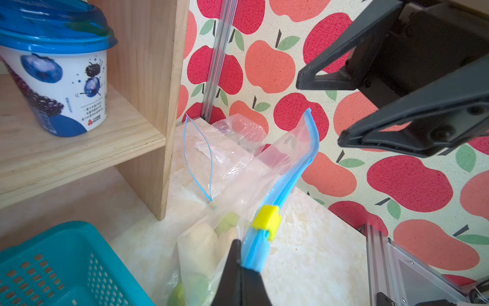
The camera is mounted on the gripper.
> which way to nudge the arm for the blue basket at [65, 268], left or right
Left
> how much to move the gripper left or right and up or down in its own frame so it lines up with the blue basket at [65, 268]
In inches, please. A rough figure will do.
9 in to the left / 6 in down
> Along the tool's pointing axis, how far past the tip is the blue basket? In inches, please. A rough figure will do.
3 in
